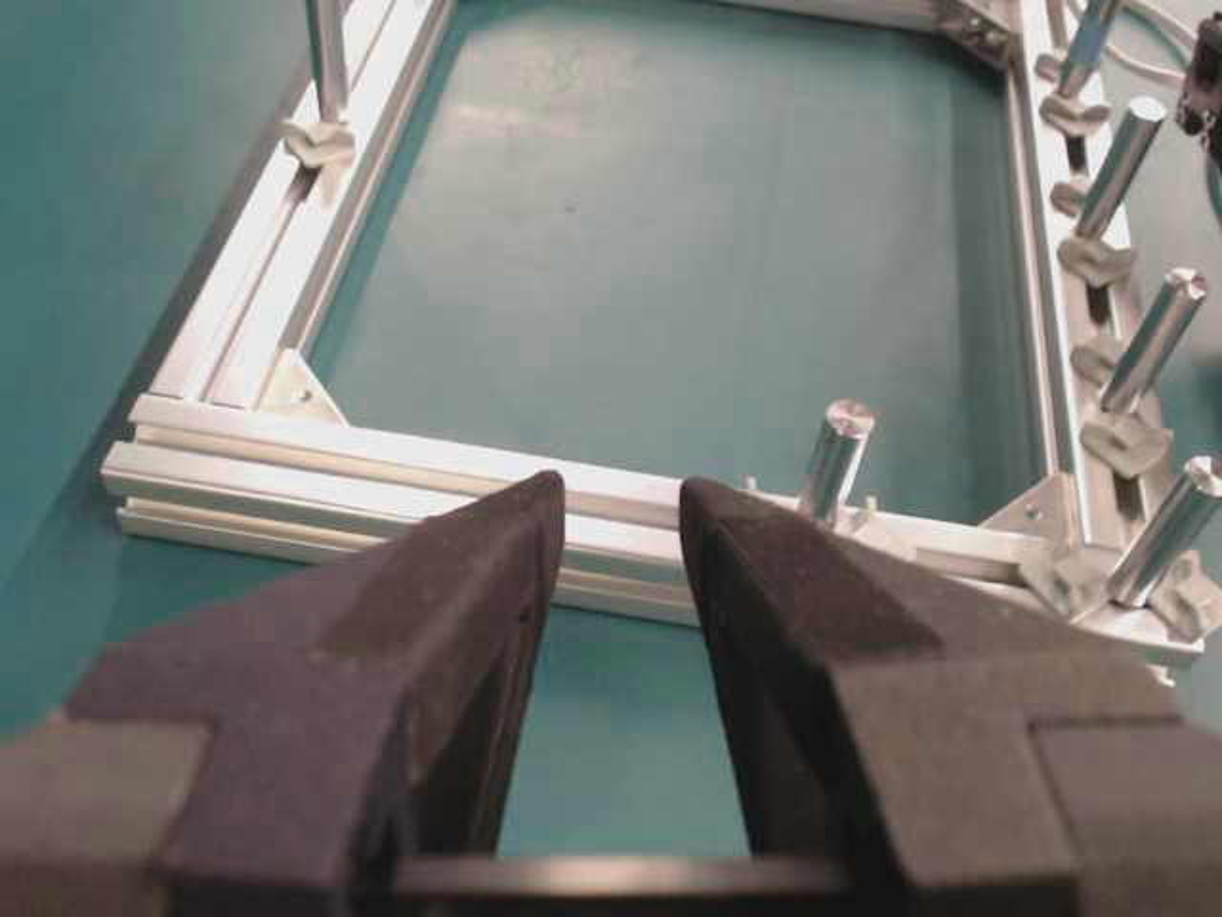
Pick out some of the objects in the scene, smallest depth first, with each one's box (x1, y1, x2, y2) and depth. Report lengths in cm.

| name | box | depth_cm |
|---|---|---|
| metal rod | [1107, 457, 1222, 608] | 29.4 |
| metal rod | [798, 399, 876, 523] | 29.8 |
| metal rod | [1102, 267, 1207, 413] | 33.5 |
| aluminum profile frame | [103, 0, 1203, 667] | 35.2 |
| metal rod | [1075, 96, 1167, 239] | 38.8 |
| metal rod | [306, 0, 349, 122] | 42.5 |
| metal rod | [1056, 0, 1123, 99] | 48.5 |

